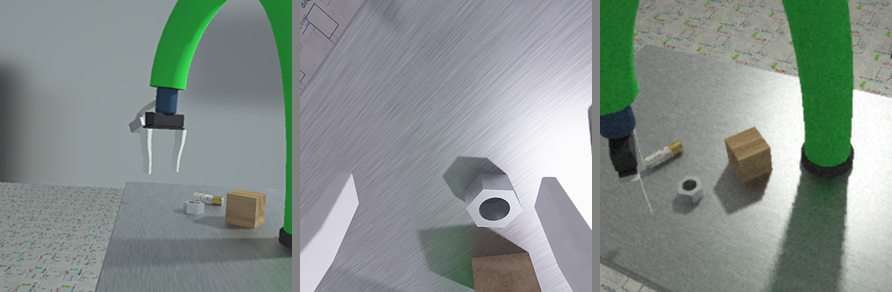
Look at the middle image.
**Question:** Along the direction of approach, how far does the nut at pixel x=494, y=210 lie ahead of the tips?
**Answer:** Approx. 6.7 cm.

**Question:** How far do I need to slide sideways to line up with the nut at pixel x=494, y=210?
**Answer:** Right by 4.0 cm.

